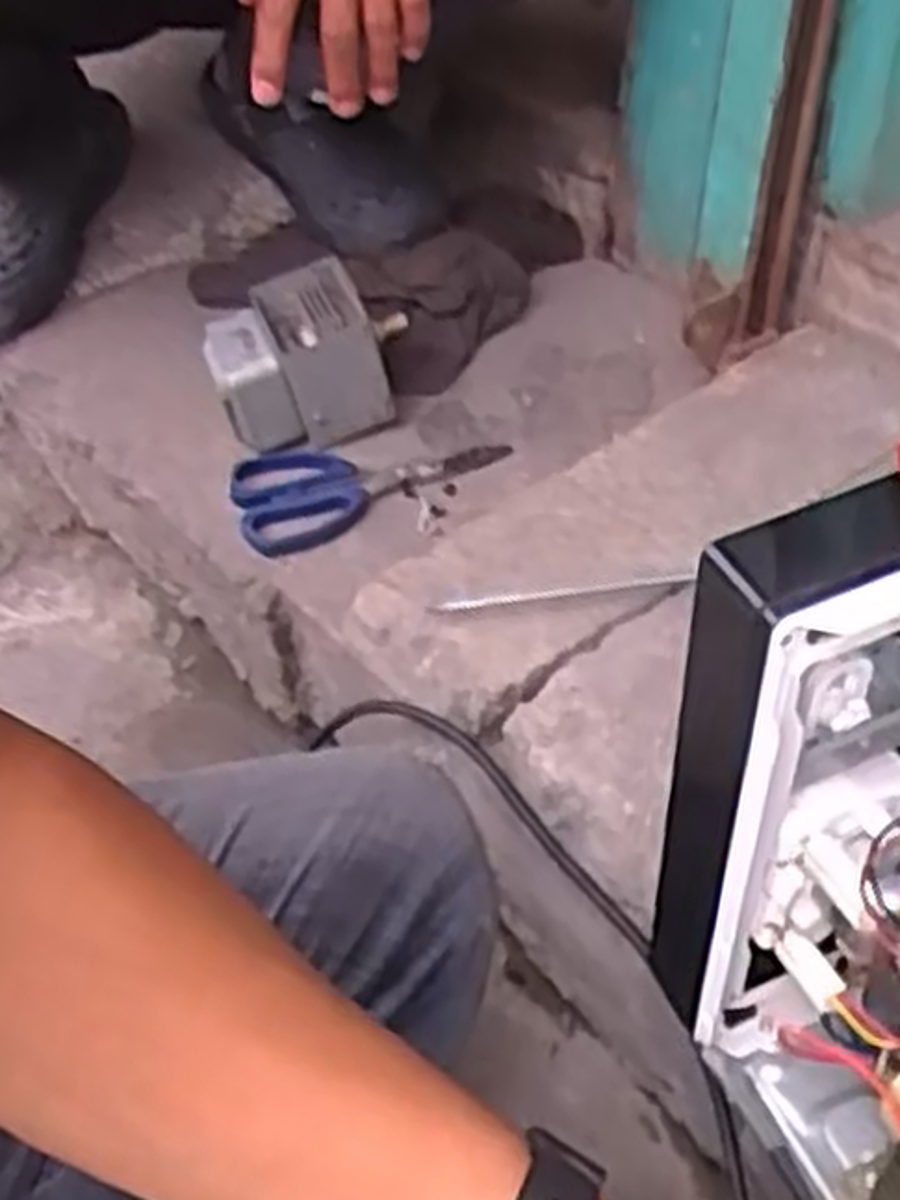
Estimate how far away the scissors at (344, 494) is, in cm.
86.0
